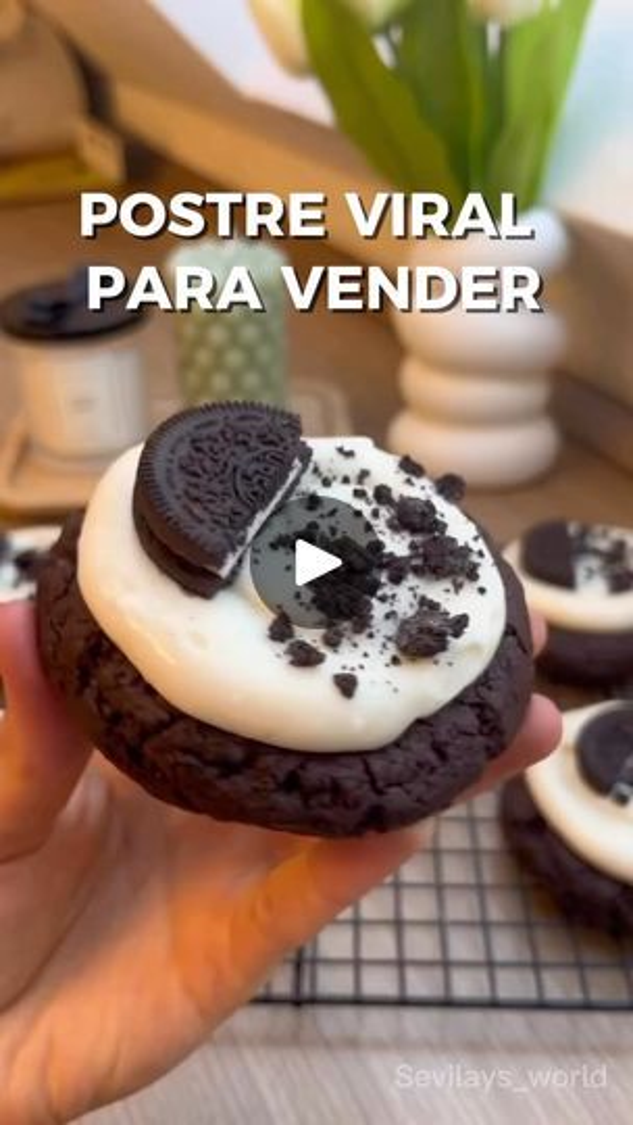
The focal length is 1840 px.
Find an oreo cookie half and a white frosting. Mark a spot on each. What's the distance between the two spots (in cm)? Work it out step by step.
Oreo cookie half: pixel (213, 486), depth: about 41.1 cm
White frosting: pixel (238, 626), depth: about 40.0 cm
Difference in the image plane: about 3.1 cm
Depth difference = 41.1 - 40.0 = 1.1 cm
Straight-line distance = sqrt(difference in the image plane^2 + depth difference^2) = sqrt(3.1^2 + 1.1^2) = 3.3 cm
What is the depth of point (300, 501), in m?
0.430
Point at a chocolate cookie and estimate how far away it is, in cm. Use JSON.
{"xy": [267, 767], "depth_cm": 39.4}
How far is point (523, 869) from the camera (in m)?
0.555
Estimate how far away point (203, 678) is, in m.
0.391
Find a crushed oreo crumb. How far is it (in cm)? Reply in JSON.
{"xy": [427, 630], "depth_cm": 40.0}
